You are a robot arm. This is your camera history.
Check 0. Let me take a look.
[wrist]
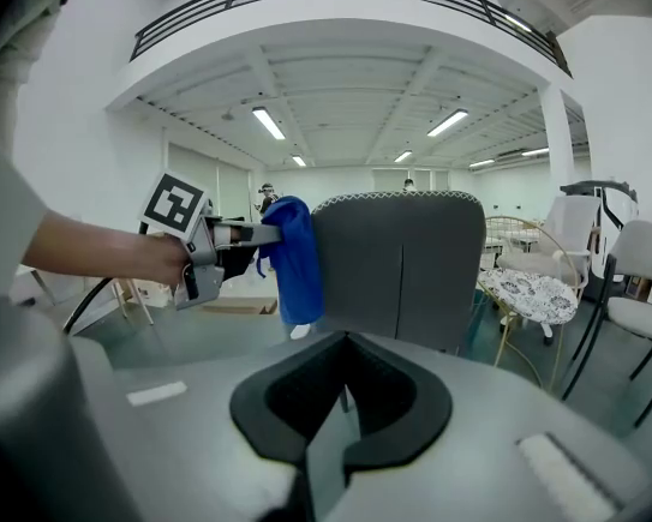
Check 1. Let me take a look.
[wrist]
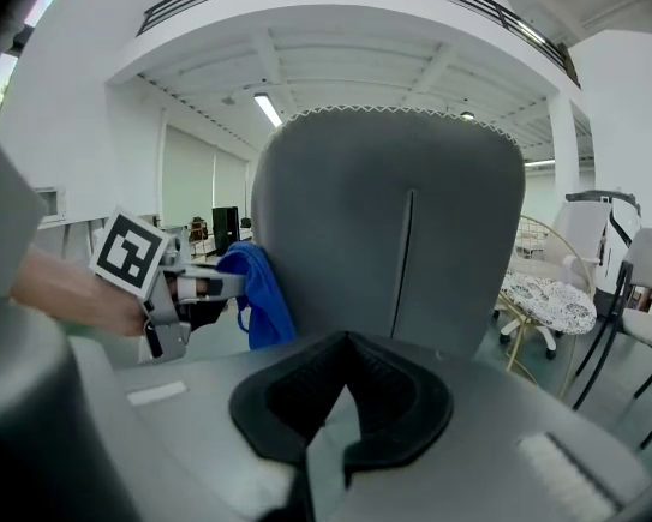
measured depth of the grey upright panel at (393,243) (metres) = 0.18
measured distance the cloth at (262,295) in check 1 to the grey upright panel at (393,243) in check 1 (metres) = 0.16
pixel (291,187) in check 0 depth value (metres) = 5.37
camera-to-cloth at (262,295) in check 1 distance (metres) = 0.21
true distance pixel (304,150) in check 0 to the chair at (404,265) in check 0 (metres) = 5.06
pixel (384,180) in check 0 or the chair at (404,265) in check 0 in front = chair at (404,265) in check 0
